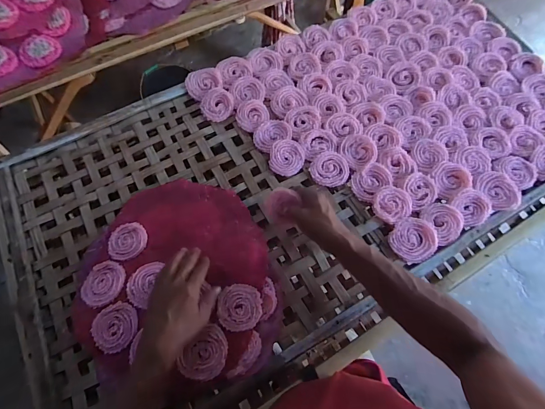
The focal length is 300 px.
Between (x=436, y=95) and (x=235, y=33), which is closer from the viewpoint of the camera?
(x=436, y=95)

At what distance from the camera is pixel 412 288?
41.2 cm

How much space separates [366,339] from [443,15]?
781 mm

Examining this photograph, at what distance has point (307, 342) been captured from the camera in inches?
19.10

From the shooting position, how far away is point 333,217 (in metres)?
0.469

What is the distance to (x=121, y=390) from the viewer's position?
0.426 m

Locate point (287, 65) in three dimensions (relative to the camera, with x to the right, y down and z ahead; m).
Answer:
(0.034, -0.320, 0.692)

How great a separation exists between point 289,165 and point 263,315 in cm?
28.9

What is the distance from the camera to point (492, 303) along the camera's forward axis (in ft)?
4.440

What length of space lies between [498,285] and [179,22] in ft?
5.307

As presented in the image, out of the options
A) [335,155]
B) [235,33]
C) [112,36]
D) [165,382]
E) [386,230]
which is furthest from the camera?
[235,33]

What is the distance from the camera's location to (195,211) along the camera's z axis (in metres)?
0.579

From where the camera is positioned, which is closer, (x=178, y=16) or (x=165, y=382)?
(x=165, y=382)

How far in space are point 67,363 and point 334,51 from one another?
31.75 inches

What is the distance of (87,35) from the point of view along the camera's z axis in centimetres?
66.9

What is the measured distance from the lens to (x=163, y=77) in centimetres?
148.7

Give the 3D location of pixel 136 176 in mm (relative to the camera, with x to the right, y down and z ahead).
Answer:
(-276, -57, 609)

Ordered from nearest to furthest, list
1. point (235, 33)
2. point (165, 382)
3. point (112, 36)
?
point (165, 382), point (112, 36), point (235, 33)

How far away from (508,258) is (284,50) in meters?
1.412

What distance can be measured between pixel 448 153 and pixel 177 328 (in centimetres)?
59.3

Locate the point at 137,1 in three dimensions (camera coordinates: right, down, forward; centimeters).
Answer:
(-31.6, -47.7, 70.6)

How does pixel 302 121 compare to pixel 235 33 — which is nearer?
pixel 302 121

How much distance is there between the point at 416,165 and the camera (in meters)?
0.602
